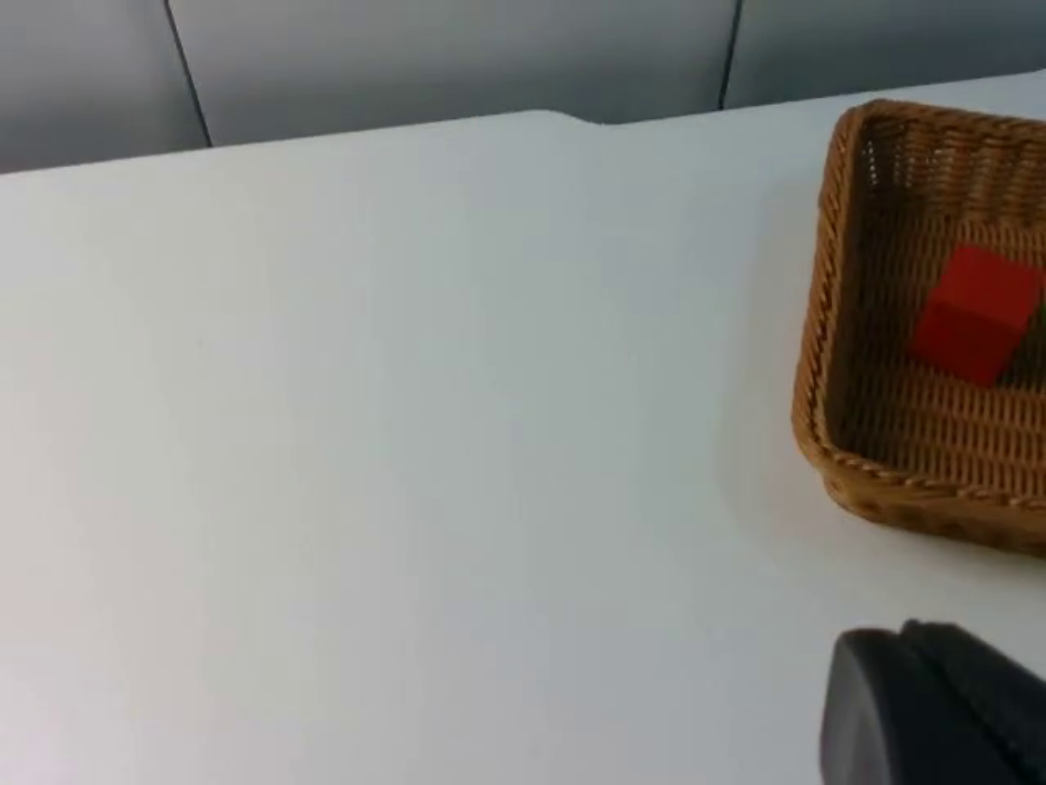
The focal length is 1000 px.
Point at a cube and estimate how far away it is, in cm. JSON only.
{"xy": [976, 316], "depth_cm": 53.3}
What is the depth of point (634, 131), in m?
0.71
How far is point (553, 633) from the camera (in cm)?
48.2
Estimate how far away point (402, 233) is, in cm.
65.2
